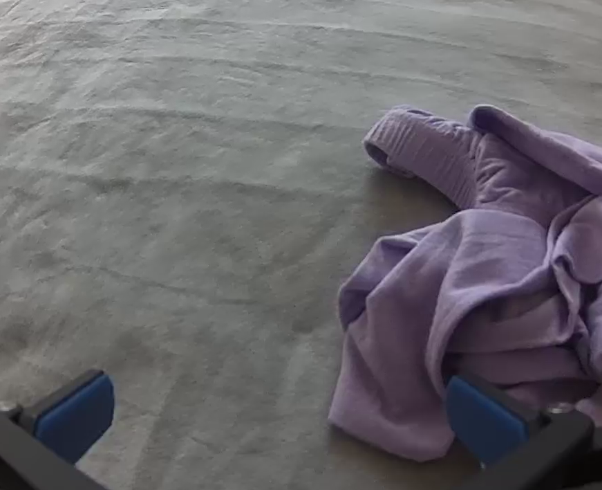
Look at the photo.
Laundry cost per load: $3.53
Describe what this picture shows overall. A crumpled purple garment or piece of cloth lies on a wrinkled grey fabric surface, toward the right side of the view. Two dark gripper fingers with blue pads reach in from the bottom corners.
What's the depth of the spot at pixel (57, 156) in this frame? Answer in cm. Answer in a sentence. Seen from the camera, the spot at pixel (57, 156) lies at a depth of 26.8 centimetres.
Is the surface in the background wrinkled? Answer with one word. Yes
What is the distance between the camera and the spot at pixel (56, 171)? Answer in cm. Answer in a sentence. From the lens, the spot at pixel (56, 171) is about 26.1 centimetres away.
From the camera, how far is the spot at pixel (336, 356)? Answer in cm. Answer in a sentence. The spot at pixel (336, 356) is at a depth of 20.3 centimetres.
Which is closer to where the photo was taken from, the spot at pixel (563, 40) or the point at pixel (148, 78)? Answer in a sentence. Checking the spot at pixel (563, 40) against the point at pixel (148, 78), the one with less depth is the point at pixel (148, 78).
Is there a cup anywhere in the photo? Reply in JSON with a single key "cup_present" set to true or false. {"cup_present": false}
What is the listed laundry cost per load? $3.53 per load
